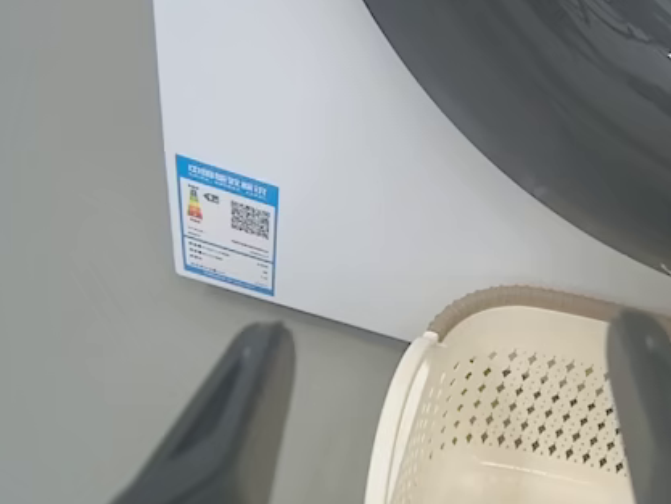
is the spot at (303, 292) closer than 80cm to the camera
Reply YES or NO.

YES

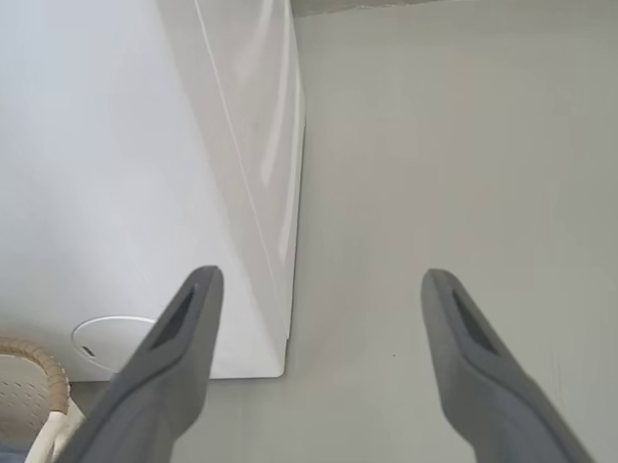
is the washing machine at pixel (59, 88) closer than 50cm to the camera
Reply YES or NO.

YES

